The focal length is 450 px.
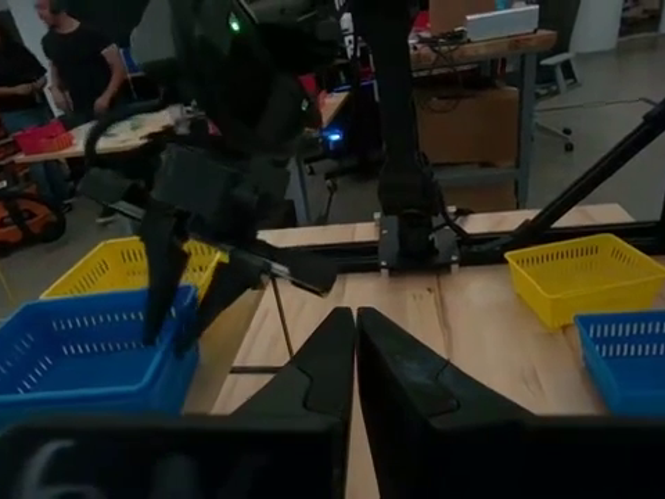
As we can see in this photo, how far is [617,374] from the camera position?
484 millimetres

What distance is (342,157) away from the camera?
364.8cm

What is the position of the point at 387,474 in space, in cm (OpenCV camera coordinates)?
(1.0, 4.2, 8.3)

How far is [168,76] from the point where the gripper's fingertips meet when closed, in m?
0.212

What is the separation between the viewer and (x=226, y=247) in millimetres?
306

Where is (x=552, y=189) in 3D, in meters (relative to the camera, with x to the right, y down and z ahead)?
(1.392, -0.382, 2.879)

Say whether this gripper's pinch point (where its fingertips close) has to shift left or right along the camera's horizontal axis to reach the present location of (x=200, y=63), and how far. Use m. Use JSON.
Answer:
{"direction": "left", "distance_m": 0.081}

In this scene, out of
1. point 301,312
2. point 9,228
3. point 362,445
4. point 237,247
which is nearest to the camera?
point 237,247

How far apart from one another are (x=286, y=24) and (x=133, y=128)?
2.740m

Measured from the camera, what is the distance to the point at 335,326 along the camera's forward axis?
9.4 centimetres

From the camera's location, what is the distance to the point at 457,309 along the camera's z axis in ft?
2.052

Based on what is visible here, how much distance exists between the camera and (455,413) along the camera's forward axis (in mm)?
60

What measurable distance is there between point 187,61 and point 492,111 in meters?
2.445

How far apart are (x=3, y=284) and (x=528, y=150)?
3320mm

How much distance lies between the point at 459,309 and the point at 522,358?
117 mm

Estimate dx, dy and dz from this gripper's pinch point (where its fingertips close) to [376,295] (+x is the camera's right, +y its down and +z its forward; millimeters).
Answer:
(58, 50, 569)

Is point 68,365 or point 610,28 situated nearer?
point 68,365

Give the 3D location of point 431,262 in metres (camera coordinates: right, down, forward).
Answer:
(0.154, 0.021, 0.707)

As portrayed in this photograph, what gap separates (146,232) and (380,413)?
0.252 metres

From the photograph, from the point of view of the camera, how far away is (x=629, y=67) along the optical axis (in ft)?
16.538

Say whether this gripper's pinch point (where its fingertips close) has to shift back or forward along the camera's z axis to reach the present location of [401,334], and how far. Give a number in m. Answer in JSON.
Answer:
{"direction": "back", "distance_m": 0.021}

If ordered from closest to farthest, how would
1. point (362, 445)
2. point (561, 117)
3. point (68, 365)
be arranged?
1. point (68, 365)
2. point (362, 445)
3. point (561, 117)

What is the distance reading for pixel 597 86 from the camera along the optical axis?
14.822 feet

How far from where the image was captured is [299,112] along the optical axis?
1.055 feet

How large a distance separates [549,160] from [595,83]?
2.020 meters

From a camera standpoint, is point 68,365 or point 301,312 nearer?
point 68,365

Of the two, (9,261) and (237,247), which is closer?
(237,247)
